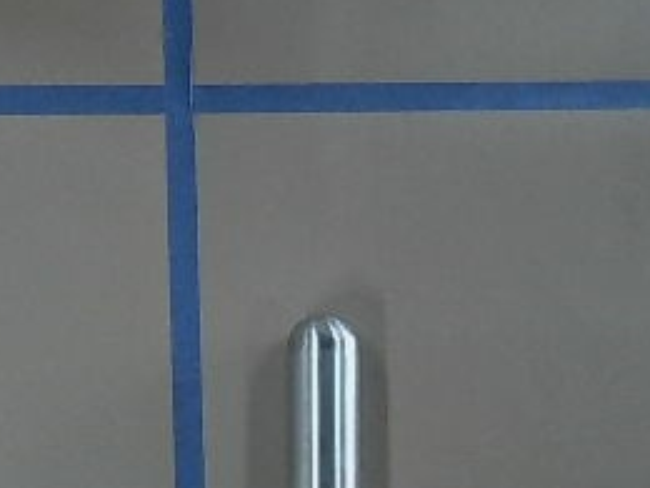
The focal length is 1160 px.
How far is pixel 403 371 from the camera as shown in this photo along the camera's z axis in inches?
15.39

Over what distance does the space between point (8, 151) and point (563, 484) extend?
0.710 ft

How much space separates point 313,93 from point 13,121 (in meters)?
0.100

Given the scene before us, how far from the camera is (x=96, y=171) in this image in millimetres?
385

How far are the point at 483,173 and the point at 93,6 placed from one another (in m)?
0.142

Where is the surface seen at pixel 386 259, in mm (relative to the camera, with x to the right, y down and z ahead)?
(21, 5, 394)

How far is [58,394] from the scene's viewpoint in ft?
1.233

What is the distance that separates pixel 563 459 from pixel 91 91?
0.659ft

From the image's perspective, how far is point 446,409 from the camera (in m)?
0.391

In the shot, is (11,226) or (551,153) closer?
(11,226)

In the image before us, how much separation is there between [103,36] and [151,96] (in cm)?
2.5

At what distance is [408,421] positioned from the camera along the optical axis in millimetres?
389

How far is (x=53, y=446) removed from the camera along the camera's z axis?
14.72 inches

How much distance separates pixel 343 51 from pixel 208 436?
137 mm

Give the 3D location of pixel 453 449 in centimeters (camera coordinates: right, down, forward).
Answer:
(4.3, 6.9, 39.0)

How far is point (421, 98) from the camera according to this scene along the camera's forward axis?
0.401 meters

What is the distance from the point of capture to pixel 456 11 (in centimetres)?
40.6

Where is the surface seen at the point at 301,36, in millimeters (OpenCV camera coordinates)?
(-8, -69, 399)

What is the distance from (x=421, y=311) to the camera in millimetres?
394
